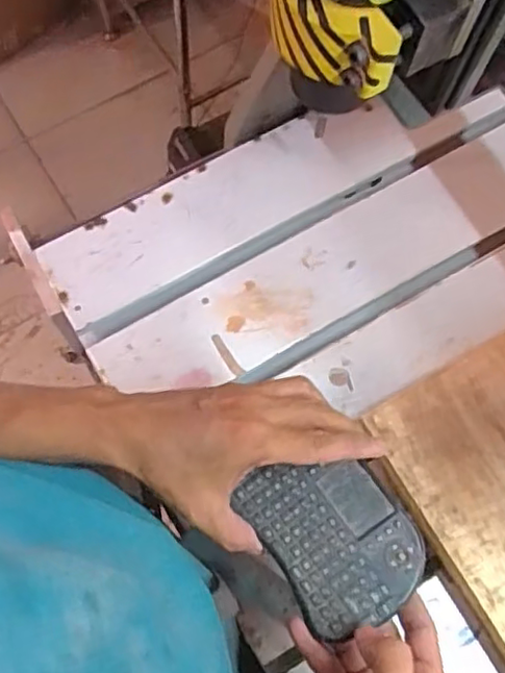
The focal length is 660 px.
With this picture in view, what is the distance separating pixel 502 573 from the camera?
49.9 centimetres

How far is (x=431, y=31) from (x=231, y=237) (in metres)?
0.25

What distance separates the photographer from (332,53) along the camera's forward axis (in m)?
0.41

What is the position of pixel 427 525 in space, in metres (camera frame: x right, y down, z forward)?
(0.134, 0.147, 0.510)

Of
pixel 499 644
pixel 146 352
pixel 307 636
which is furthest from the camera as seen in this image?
pixel 146 352

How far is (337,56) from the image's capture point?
0.41 metres

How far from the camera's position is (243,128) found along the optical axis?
63.9 centimetres

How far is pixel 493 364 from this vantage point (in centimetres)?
55.2

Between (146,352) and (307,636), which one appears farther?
(146,352)

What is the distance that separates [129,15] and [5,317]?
2.491 ft

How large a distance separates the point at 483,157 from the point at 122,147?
109.6 centimetres

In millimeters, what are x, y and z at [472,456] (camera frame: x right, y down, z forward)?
(172, 96, 525)

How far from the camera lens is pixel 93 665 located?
284mm

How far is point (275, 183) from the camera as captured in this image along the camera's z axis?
623 millimetres

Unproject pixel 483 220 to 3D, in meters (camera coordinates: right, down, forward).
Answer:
(0.214, -0.106, 0.631)

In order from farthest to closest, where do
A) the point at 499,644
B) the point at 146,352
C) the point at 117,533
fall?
the point at 146,352 > the point at 499,644 > the point at 117,533

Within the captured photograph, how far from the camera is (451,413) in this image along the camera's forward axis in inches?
21.10

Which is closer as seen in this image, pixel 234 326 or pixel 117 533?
pixel 117 533

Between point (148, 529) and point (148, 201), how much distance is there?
12.92 inches

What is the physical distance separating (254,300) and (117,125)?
1.13m

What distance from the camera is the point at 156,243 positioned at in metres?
0.60

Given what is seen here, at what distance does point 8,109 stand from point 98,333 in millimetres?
1142

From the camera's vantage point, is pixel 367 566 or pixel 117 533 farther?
pixel 367 566
